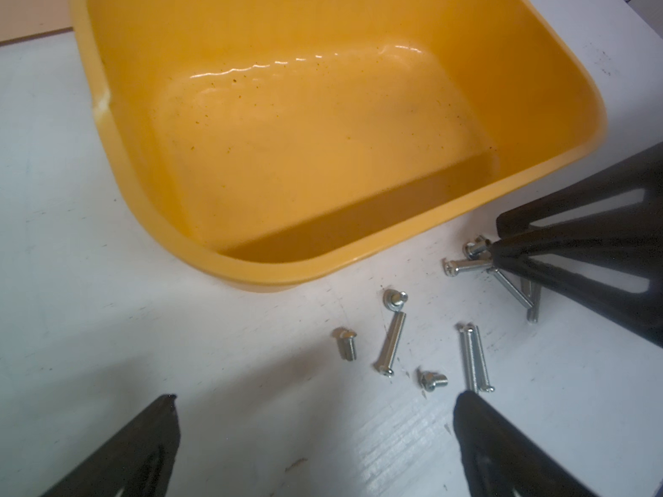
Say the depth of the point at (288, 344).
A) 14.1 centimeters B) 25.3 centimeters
A)
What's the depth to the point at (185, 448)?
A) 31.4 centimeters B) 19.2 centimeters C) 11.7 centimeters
C)
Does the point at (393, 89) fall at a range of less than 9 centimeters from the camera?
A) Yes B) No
B)
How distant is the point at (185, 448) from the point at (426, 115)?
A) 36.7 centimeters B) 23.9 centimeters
B)
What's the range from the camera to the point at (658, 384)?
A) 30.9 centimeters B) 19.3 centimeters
B)
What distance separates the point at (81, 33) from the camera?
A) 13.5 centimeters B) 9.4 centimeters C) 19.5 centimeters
B)
